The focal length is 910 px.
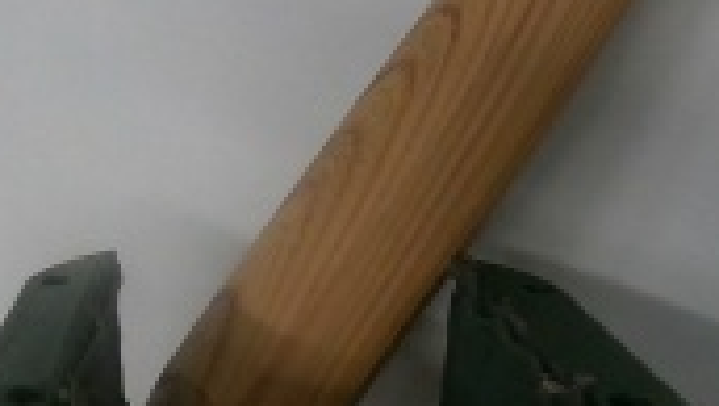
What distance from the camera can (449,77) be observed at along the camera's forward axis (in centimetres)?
10.6

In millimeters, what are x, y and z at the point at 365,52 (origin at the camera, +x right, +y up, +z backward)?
(0, 22, -137)

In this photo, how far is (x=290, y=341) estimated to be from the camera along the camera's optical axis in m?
0.091

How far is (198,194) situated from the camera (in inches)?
5.36

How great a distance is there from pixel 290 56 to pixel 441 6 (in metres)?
0.039

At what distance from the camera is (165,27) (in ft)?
0.482

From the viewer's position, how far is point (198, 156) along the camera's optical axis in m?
0.138

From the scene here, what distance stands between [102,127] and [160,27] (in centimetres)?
1.9

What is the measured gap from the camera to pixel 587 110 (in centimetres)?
12.7

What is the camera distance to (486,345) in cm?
8.8

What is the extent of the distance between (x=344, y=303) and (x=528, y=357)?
0.063 ft

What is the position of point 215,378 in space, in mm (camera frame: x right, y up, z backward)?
(-15, -18, -91)

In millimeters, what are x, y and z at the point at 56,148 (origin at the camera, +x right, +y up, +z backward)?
(-50, 9, -145)

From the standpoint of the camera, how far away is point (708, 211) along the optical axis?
0.119 metres

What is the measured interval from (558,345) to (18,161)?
0.099 meters

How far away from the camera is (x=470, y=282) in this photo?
9.5 cm

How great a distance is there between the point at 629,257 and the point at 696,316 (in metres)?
0.010

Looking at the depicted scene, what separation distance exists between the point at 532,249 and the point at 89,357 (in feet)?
0.205
